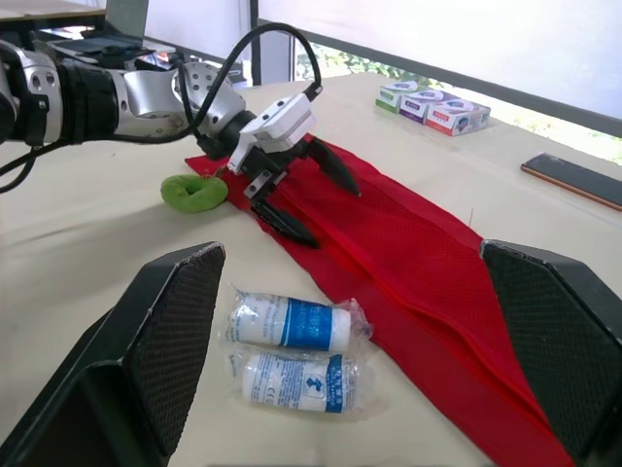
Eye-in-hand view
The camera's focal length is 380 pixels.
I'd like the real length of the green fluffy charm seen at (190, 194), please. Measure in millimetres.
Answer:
~67 millimetres
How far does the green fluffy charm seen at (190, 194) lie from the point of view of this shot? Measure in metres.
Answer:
~0.407 metres
